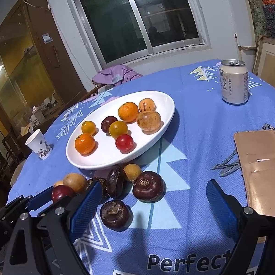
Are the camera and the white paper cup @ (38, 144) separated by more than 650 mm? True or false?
False.
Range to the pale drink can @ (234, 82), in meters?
0.217 m.
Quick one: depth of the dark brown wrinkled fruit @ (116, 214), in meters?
0.157 m.
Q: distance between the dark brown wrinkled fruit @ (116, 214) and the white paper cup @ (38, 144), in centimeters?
36.7 cm.
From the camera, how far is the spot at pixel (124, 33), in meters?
1.191 m.
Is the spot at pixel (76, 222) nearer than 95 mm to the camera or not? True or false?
True.
